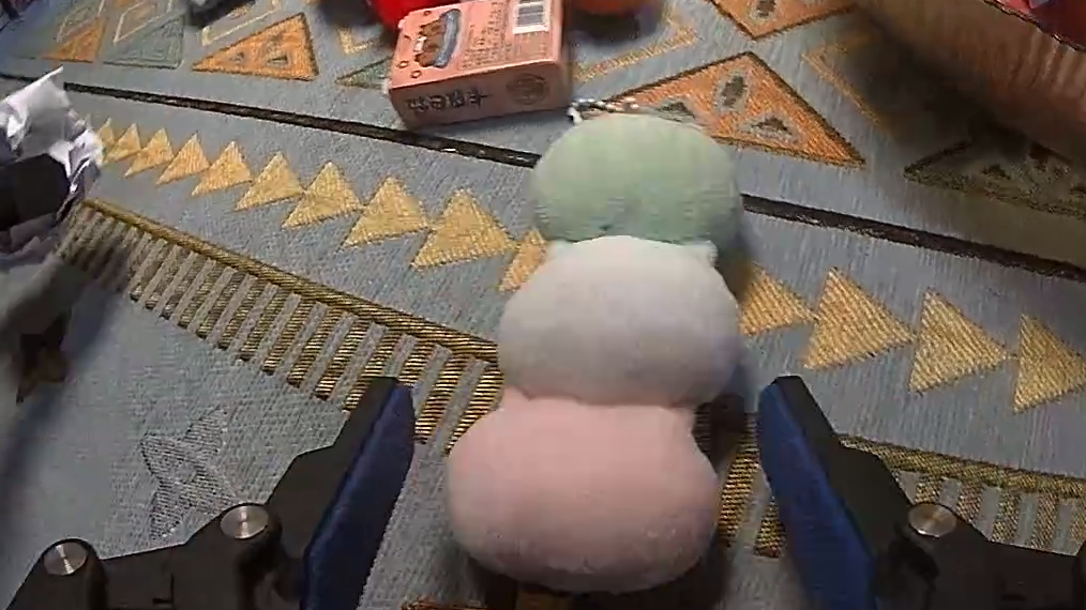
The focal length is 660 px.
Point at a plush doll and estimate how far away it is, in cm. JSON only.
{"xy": [575, 487], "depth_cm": 10.3}
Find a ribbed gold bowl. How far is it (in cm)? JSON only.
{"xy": [1045, 86], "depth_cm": 11.1}
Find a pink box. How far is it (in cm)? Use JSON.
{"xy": [486, 57], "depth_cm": 19.9}
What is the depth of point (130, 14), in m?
0.333
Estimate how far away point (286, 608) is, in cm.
6.2
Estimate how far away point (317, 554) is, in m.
0.071
